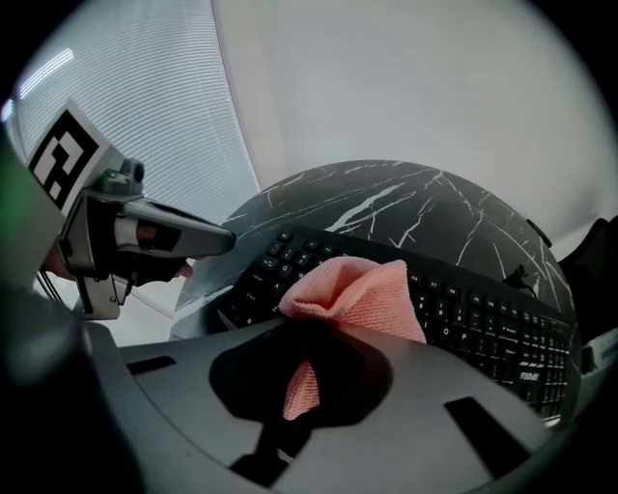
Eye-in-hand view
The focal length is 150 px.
1. Please report the distance between the lens and the surface at (408, 193). (in cm) Format: JSON
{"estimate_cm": 26.5}
2. Which sits in front relative to the camera, the bunched pink cloth near (360, 293) or the dark marbled counter near (385, 197)? Format: JSON
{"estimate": "bunched pink cloth"}
3. Find the distance between the surface at (416, 270) and the camera. (in cm) Format: JSON
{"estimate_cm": 11.6}
4. What distance separates the surface at (307, 267) from the camera in cm? Format: JSON
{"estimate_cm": 14.1}
5. Compared with the surface at (282, 146), is the surface at (443, 219) closer to the camera? Format: JSON
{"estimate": true}
